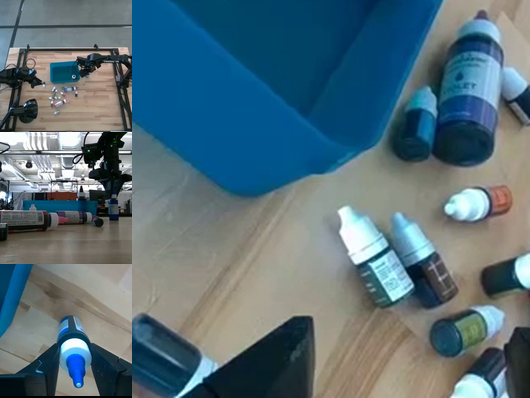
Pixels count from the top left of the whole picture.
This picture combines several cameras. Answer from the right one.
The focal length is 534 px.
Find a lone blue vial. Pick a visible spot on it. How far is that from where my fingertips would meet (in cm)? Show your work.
Where the fingertips would meet: at (415, 343), depth ~ 11.0 cm
Lone blue vial: at (152, 354), depth ~ 16.9 cm
Ahead = object depth - fingertip depth = 16.9 - 11.0 = 5.9 cm
Right of the fingertips ~ -7.8 cm
Down from the fingertips ~ 1.4 cm
Distance = sqrt(ahead**2 + right**2 + down**2) = sqrt(5.9**2 + (-7.8)**2 + 1.4**2) = 9.9 cm
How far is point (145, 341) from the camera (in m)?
0.168
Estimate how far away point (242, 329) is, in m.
0.209
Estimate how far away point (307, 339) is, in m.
0.093
